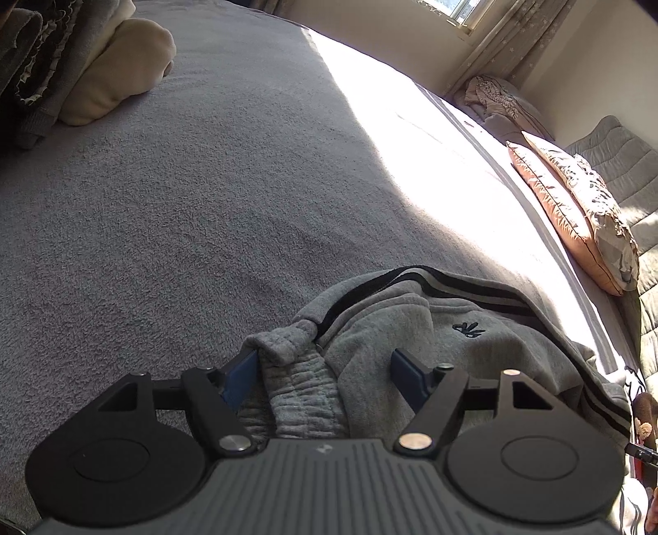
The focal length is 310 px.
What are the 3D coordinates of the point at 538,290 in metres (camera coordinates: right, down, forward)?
(0.358, 0.019, 0.418)

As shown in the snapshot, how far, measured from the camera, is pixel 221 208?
0.738 feet

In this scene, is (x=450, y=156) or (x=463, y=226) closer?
(x=463, y=226)

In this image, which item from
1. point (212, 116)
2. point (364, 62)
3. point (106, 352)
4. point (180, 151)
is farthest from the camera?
point (364, 62)

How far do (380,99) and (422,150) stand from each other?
0.744ft

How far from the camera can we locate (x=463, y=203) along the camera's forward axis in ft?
1.489

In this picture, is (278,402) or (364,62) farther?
(364,62)

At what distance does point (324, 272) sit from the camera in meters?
0.234

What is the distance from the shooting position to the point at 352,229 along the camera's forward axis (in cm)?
27.8

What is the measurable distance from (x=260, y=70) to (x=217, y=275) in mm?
458

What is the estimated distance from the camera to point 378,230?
0.968 feet

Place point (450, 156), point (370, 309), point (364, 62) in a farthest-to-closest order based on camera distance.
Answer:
point (364, 62) → point (450, 156) → point (370, 309)

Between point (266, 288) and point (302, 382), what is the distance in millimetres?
77

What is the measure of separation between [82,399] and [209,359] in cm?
7.8

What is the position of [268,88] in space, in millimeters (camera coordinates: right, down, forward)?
(-87, -298, 407)

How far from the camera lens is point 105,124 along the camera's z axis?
0.225 meters

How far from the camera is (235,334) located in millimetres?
174

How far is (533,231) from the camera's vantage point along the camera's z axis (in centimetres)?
59.7

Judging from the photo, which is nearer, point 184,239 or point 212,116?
point 184,239

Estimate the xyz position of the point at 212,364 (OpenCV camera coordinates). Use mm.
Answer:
(-62, 48, 157)

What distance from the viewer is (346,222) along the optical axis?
27.9 centimetres

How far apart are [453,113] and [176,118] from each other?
1.170 meters

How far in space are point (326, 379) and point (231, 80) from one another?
44.5 cm
